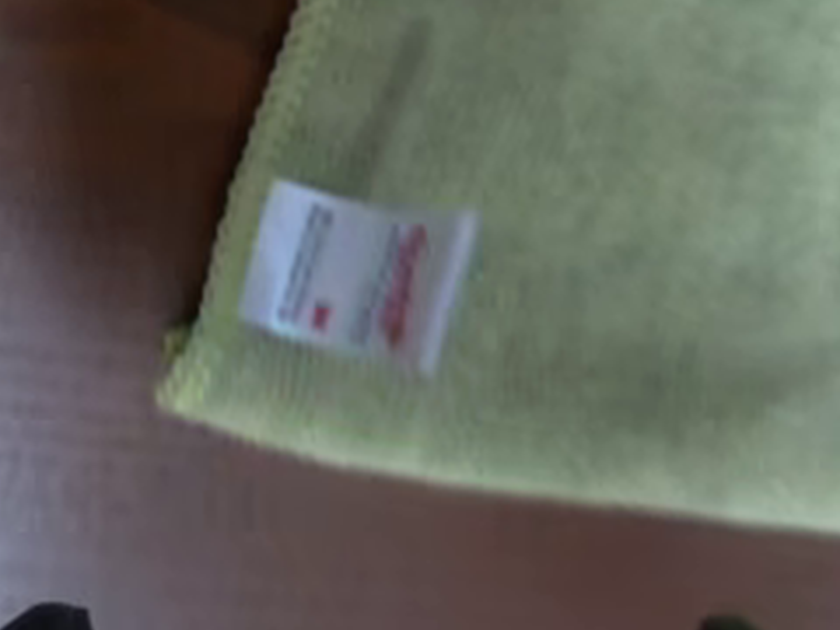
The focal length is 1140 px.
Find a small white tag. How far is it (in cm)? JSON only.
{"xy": [358, 264], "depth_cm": 17.1}
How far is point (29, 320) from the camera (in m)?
0.165
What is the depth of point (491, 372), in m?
0.183
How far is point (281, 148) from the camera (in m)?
0.168
